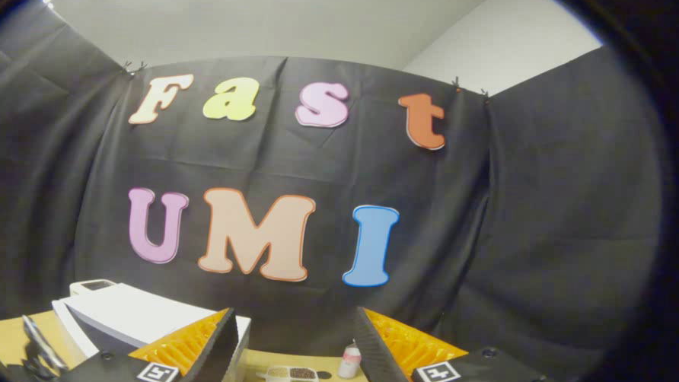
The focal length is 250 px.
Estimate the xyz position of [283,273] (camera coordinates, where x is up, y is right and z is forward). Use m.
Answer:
(-0.293, -0.170, 0.707)

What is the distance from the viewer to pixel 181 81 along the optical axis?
2.512 ft

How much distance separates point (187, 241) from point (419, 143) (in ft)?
2.90

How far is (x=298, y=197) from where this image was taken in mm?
755

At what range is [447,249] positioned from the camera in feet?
2.52

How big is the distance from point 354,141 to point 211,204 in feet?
1.73

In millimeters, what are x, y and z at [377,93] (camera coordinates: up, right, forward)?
(421, 158, 857)

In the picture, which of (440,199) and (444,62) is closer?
(440,199)

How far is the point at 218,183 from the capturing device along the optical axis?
2.368 feet

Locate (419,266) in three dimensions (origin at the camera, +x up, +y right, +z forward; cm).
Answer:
(-27.6, 27.2, 74.5)

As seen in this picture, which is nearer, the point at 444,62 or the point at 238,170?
the point at 238,170

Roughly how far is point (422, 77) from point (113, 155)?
1.33 metres

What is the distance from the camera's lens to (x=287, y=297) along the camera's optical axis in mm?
695

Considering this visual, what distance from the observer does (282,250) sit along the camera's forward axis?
719 mm

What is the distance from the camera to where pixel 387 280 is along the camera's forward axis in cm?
74.3

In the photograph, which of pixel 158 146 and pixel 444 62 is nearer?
pixel 158 146

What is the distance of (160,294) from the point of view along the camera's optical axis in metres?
0.62

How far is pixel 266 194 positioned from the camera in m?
0.74

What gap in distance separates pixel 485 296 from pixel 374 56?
2176mm

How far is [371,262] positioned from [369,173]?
324mm

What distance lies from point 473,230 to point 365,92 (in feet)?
2.25
